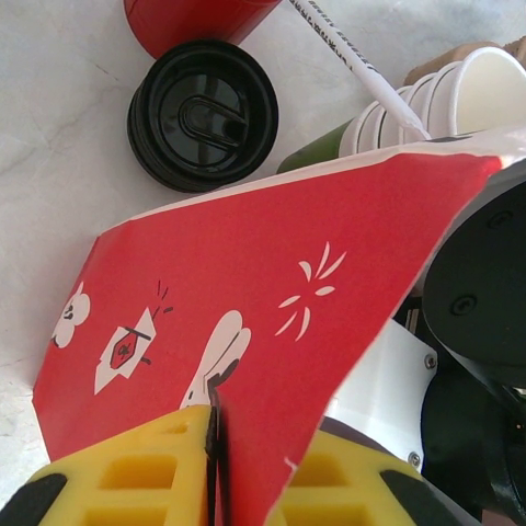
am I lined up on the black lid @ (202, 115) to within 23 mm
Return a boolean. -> false
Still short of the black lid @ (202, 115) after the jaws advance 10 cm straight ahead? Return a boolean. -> true
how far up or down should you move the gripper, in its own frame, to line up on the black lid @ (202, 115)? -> 36 mm up
